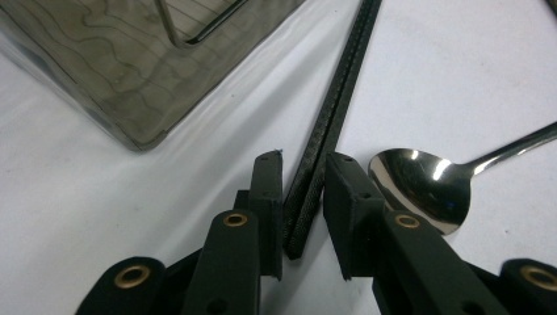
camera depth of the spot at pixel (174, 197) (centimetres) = 11.4
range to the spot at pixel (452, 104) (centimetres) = 13.5
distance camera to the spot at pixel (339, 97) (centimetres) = 13.4
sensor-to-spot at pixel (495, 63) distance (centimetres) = 14.6
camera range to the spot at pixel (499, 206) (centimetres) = 11.6
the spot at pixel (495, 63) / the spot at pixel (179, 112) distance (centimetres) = 15.9
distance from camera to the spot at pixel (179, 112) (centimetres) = 12.0
